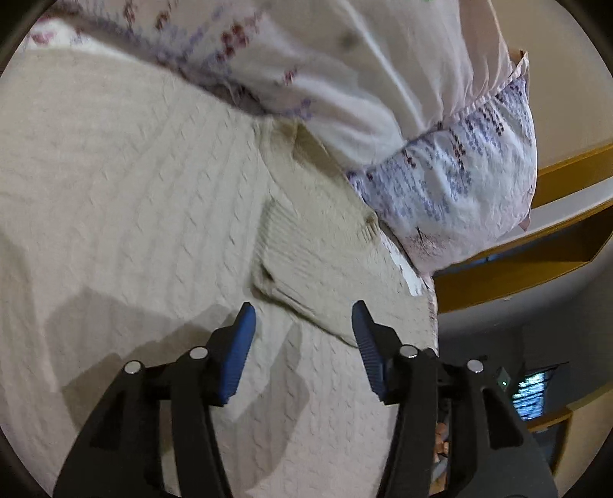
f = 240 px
Query: Who is nearer to the camera, the surface at [249, 326] or the surface at [282, 97]?
A: the surface at [249, 326] B: the surface at [282, 97]
Result: A
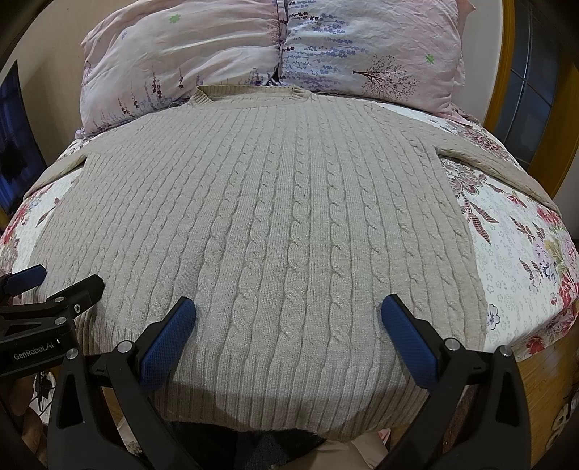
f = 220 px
Query: Who is nearer to the camera, the surface at [397, 111] or the surface at [216, 329]?
A: the surface at [397, 111] B: the surface at [216, 329]
Result: B
